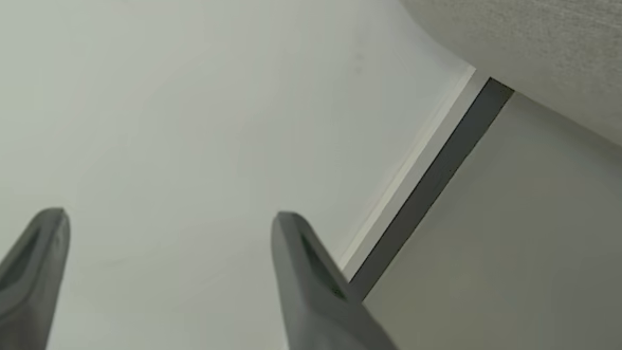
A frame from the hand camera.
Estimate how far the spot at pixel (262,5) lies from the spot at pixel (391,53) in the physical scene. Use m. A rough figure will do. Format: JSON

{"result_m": 0.16}

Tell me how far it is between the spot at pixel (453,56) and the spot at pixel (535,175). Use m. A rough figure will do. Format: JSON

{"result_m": 0.16}

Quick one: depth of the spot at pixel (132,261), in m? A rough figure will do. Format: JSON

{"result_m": 0.65}

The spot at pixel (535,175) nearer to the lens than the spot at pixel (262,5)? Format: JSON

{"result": false}

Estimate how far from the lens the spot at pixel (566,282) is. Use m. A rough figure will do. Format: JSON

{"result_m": 0.58}

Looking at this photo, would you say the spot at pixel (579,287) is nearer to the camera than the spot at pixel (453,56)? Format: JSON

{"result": true}

